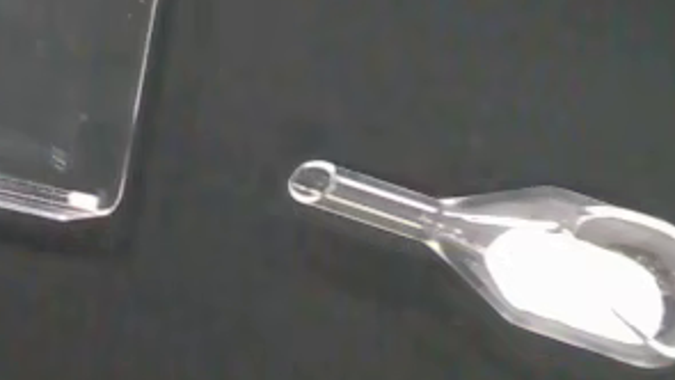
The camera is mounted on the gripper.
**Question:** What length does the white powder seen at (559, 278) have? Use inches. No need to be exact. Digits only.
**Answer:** 2

